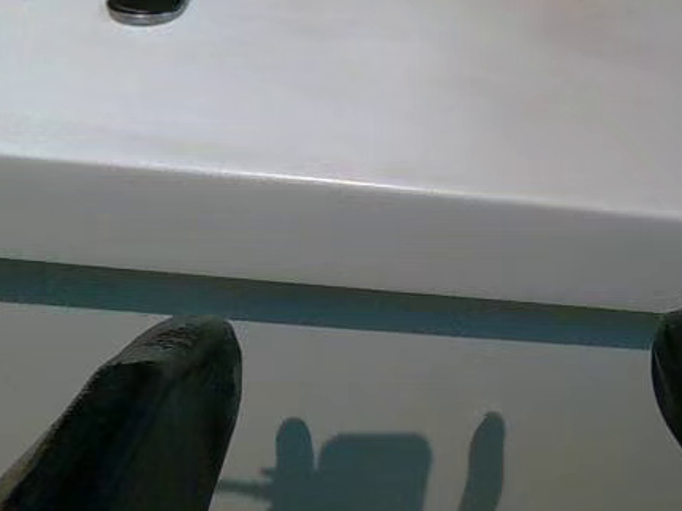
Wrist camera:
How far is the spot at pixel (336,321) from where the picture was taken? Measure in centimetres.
The spot at pixel (336,321) sits about 19.8cm away.
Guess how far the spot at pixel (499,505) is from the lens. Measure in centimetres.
Roughly 28.6cm from the viewpoint.
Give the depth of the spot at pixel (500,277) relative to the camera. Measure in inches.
Estimated at 6.5in.
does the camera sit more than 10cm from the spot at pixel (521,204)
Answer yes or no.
yes
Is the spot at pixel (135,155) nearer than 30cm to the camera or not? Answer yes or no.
yes
